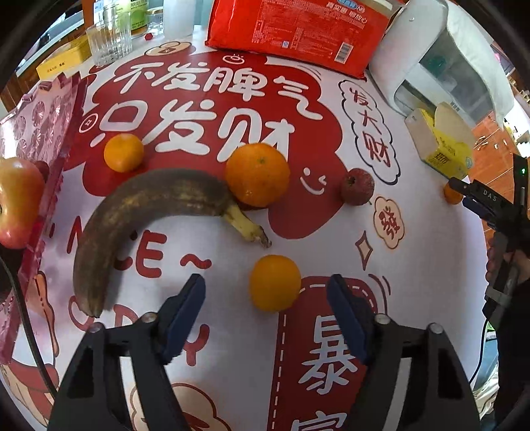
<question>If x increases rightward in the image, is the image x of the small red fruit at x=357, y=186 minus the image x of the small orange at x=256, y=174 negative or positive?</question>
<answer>positive</answer>
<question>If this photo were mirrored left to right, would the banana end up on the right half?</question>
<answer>yes</answer>
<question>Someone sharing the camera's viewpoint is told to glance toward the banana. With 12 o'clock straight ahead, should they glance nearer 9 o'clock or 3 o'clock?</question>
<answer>9 o'clock</answer>
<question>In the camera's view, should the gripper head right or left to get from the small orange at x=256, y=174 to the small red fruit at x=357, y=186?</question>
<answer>right</answer>
